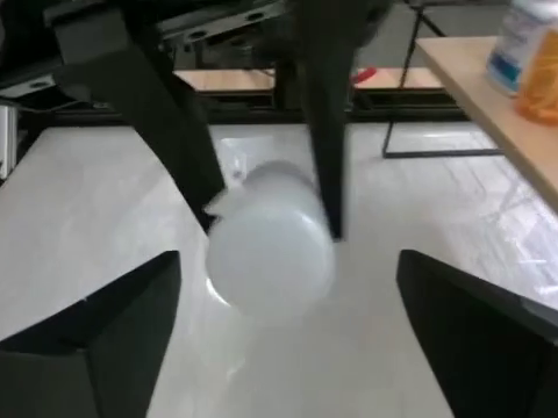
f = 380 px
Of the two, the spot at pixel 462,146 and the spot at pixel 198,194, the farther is the spot at pixel 462,146.
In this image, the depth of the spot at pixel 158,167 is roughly 0.47 m.
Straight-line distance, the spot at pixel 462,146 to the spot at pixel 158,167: 0.40 m.
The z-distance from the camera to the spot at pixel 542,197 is 0.23 m.
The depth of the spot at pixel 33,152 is 0.49 m.
